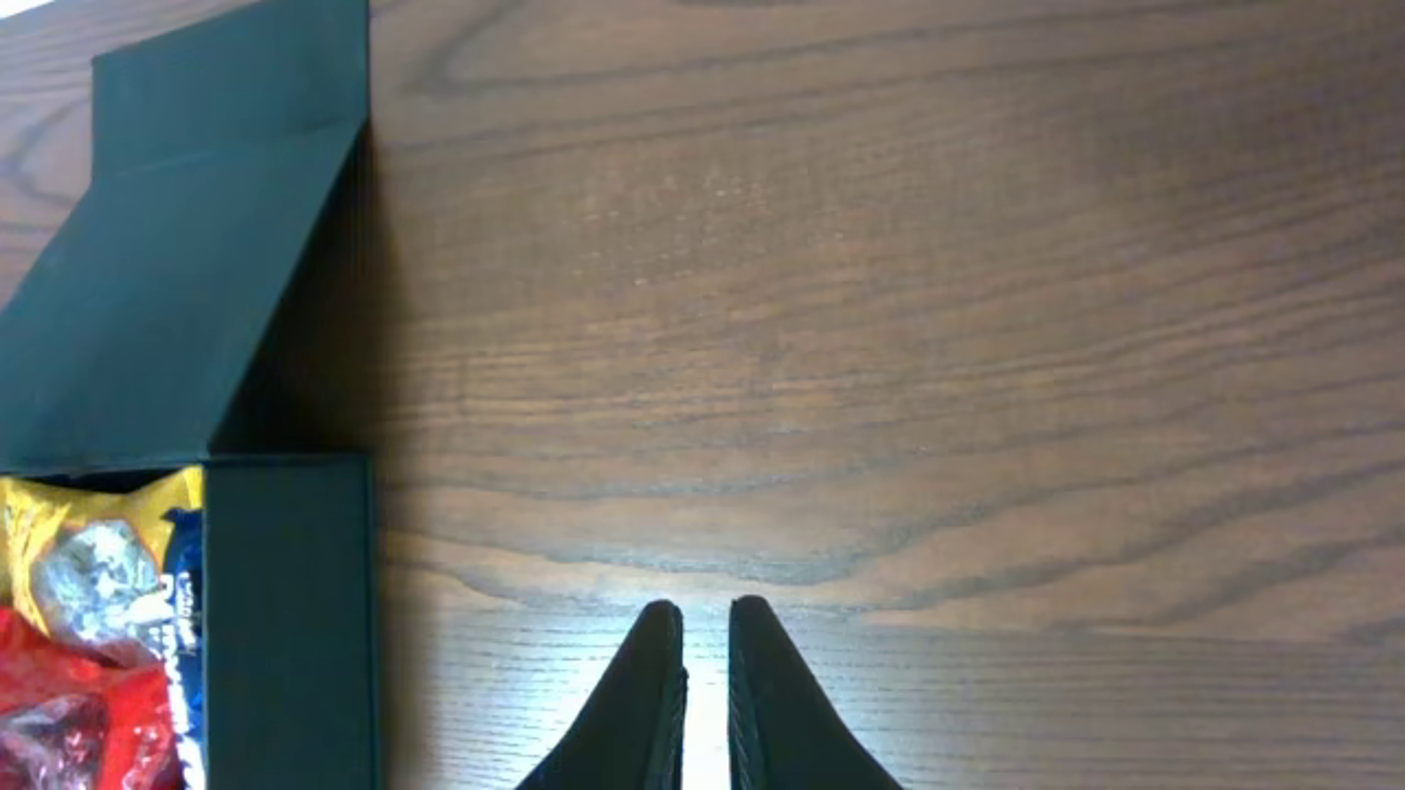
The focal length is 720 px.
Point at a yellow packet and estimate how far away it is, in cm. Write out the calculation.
Position in the image: (84, 551)
Edge pixels: (102, 495), (111, 657)
Size in pixels = √((111 − 102)² + (657 − 495)²) = 162 px
Actual size ≈ 7.1 cm
Distance from the camera = focal length × actual size ÷ size in pixels = 720 × 7.1 ÷ 162 = 31.6 cm
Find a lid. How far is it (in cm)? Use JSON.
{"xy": [231, 97], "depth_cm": 37.2}
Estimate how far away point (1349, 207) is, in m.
0.216
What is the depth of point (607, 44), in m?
0.304
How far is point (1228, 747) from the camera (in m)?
0.218
